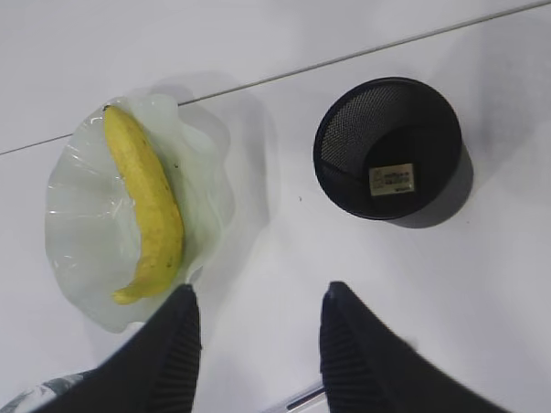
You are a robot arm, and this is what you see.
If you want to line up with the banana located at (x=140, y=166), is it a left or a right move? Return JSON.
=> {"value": "left"}
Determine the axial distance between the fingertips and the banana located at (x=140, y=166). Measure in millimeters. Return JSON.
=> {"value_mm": 310}
